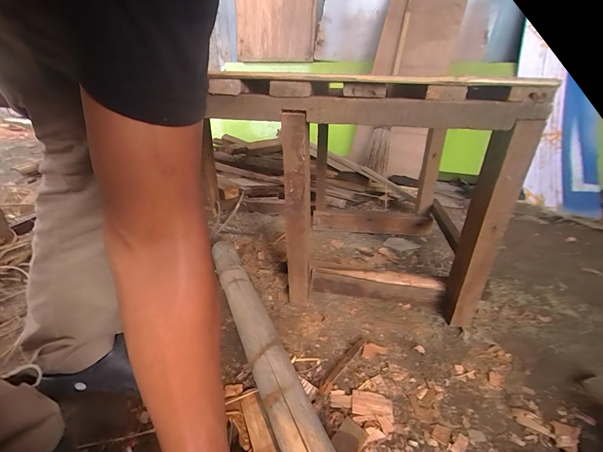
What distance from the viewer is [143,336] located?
21.5 cm

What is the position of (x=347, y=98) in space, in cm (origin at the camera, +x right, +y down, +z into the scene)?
(6.9, -19.1, 43.2)

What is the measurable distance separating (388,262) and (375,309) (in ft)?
0.721

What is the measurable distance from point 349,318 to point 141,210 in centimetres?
50.5

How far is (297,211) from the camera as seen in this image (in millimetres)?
528

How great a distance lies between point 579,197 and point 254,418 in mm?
1690

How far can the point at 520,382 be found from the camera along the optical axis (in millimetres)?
485

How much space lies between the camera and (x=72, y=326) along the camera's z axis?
14.93 inches

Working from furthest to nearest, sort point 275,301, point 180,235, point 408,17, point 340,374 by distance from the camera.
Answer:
point 408,17, point 275,301, point 340,374, point 180,235

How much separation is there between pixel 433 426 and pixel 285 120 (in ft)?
1.664

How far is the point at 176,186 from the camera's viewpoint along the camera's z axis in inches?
7.66

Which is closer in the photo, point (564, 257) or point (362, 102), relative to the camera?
point (362, 102)

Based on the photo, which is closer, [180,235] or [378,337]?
[180,235]

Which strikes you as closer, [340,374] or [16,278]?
[340,374]

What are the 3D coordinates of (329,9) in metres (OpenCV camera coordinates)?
(0.147, -1.137, 1.517)

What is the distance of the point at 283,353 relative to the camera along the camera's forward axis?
0.461m

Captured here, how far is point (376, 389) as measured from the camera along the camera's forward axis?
0.467 meters

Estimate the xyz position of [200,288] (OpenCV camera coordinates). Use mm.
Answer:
(-77, 48, 220)

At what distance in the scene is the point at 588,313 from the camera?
2.113ft

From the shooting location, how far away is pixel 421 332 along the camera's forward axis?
568 millimetres

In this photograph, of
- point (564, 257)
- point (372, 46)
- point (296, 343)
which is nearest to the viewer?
point (296, 343)

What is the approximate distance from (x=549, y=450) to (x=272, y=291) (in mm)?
514

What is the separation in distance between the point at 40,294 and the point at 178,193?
31.2cm
